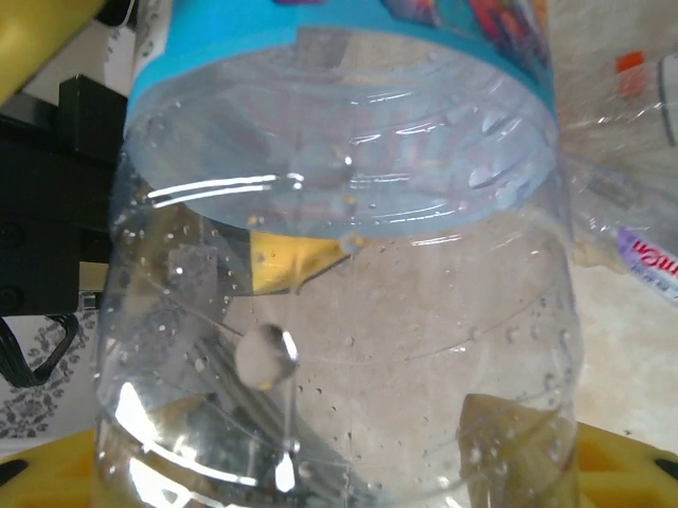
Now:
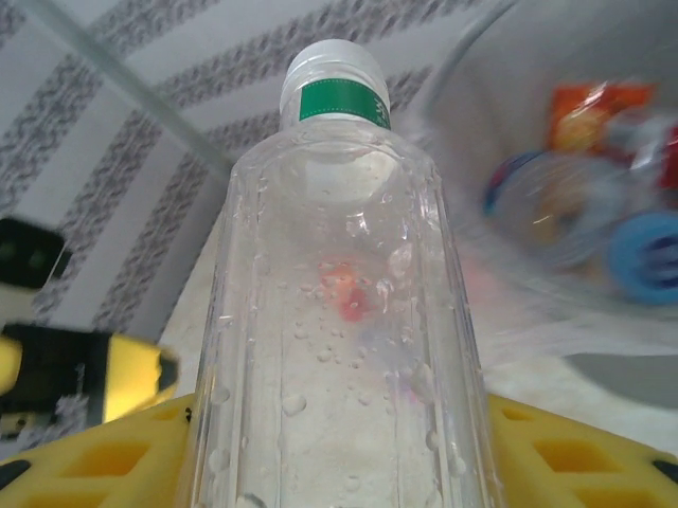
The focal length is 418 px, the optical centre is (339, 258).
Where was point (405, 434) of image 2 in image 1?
moved
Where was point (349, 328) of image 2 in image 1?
moved
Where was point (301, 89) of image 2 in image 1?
out of view
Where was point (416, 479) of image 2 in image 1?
moved
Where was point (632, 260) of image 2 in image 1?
out of view
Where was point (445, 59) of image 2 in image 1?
out of view
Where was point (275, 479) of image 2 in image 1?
moved
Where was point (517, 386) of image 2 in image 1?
out of view
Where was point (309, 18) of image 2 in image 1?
out of view
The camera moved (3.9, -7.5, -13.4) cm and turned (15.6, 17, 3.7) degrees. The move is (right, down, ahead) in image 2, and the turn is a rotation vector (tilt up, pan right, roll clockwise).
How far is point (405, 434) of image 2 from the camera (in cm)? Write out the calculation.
Same point in image 1: it moved, so can't triangulate
Depth ~ 6.9 cm
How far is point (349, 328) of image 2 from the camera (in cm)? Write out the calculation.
Same point in image 1: it moved, so can't triangulate
Depth ~ 7.9 cm
